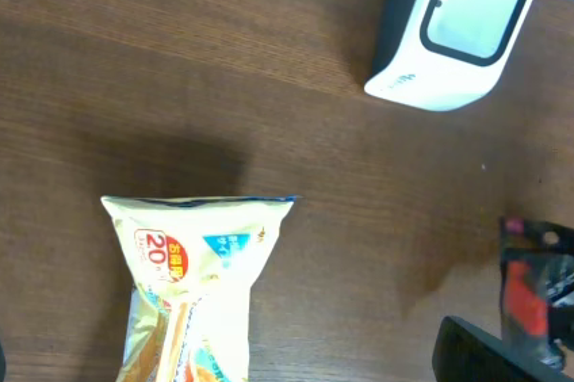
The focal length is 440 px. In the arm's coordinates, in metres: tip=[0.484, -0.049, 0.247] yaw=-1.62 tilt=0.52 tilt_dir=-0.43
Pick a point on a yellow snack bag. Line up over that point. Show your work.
Yellow snack bag: at (198, 241)
Going straight down, the gripper lands at: (159, 249)
Offset right in the image ≈ 0.025 m
Offset up in the image ≈ 0.004 m
Image right, in the arm's axes = (cos(yaw), sin(yaw)) = (cos(-1.62), sin(-1.62)) = (-0.049, -0.999)
Image up, in the arm's axes = (-sin(yaw), cos(yaw)) = (0.999, -0.049)
Move = offset right * image right + offset up * image up = 0.025 * (-0.049, -0.999) + 0.004 * (0.999, -0.049) = (0.003, -0.025) m
Target = tip + move = (0.484, -0.049) + (0.003, -0.025) = (0.487, -0.074) m
Distance to move = sqrt(0.003^2 + (-0.025)^2) = 0.025 m
Already lined up (within 0.02 m)? 0.025 >= 0.02, so no
